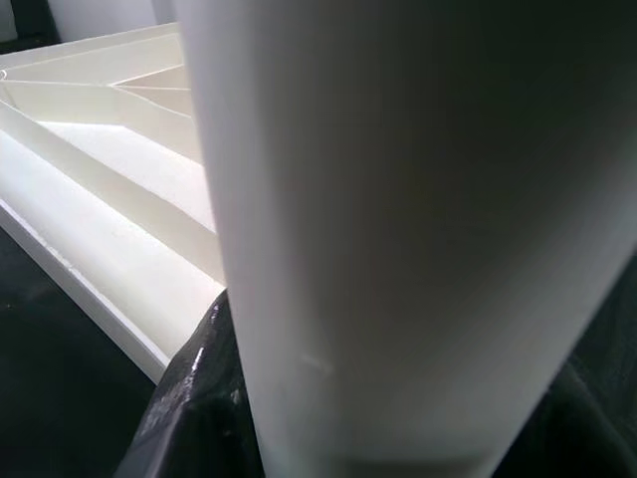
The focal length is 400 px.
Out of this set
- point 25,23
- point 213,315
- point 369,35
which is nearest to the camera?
point 369,35

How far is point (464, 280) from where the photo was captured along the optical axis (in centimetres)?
5.1

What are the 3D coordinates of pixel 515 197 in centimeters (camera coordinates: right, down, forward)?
(2.3, -0.4, 4.7)

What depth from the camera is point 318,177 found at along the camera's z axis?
0.151 feet

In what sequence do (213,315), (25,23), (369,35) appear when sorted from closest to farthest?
(369,35)
(213,315)
(25,23)

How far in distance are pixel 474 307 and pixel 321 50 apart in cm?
3.8

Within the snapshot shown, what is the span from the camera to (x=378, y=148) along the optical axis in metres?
0.043

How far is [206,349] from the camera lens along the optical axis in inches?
2.54

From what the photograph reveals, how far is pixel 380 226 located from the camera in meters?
0.047

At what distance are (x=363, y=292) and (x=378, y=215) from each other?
11 mm

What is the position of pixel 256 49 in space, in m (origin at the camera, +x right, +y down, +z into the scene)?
(-0.007, -0.020, 0.042)

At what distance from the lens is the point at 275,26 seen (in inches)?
1.58

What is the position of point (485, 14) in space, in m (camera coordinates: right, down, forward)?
(0.016, -0.022, 0.039)

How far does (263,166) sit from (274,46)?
0.013 meters

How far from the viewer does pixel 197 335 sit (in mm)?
68

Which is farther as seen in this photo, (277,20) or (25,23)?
(25,23)

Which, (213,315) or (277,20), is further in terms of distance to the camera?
(213,315)

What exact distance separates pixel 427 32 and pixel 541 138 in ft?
0.059

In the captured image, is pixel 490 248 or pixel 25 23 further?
pixel 25 23

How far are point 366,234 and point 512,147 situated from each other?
19 mm

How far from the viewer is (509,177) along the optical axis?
46 millimetres

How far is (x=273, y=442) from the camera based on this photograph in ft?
0.200

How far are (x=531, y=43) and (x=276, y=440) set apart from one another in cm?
6.2
